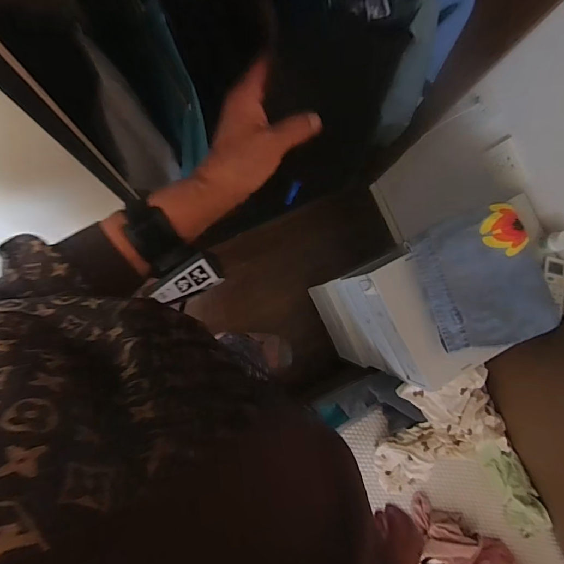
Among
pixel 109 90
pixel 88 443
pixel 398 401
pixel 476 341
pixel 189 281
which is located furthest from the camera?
pixel 398 401

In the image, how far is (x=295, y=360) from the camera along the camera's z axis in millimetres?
1531

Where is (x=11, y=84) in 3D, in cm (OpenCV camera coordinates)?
(-19.1, -14.0, 28.7)

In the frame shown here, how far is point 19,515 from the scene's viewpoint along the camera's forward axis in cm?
10.2

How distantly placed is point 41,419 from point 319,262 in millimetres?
1328

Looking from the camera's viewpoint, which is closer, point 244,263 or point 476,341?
point 476,341

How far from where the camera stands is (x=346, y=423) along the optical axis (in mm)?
980

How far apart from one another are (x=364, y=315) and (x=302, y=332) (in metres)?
0.595

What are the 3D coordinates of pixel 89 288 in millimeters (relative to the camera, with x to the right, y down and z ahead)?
(-155, 5, 326)

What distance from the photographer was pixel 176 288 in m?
0.360

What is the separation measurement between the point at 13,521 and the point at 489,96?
3.163ft

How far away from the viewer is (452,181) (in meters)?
1.017

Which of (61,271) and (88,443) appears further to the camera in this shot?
(61,271)

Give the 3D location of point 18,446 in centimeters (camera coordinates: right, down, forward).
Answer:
(-7.8, 4.9, 12.0)

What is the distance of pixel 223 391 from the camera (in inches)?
8.55

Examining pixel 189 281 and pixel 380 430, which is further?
pixel 380 430

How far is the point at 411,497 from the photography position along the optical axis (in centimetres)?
94.0

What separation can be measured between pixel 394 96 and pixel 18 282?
30.51 inches

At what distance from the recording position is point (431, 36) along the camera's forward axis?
68.7 cm

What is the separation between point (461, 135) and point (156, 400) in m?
0.968

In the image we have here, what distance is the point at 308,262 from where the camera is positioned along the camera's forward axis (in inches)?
56.99

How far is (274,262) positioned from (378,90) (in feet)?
2.467

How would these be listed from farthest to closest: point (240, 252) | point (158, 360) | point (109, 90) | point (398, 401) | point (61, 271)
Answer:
point (240, 252), point (398, 401), point (109, 90), point (61, 271), point (158, 360)
